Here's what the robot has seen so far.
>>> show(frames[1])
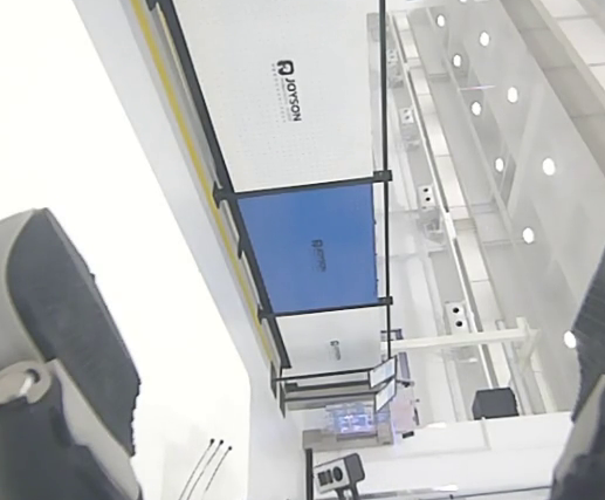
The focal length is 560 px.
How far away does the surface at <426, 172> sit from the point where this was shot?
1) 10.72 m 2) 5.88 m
2
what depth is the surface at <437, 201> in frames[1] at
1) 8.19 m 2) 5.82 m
2
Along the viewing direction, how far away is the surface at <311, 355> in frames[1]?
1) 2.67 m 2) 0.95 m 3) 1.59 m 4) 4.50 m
4
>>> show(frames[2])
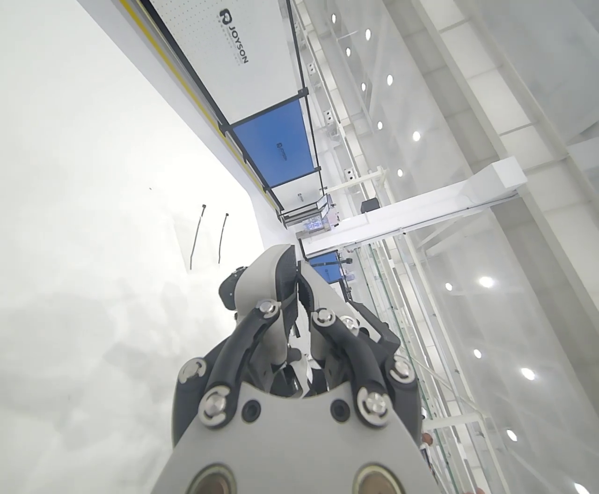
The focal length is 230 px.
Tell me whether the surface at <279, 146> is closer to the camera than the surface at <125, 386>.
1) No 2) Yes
1
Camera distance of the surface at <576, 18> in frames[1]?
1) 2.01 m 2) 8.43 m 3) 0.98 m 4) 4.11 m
4
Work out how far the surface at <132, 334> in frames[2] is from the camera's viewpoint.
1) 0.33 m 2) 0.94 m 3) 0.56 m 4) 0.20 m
4
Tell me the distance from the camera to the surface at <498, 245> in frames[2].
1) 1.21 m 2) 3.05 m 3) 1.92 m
2
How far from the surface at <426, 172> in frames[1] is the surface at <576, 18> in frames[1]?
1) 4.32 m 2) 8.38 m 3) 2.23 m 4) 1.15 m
3
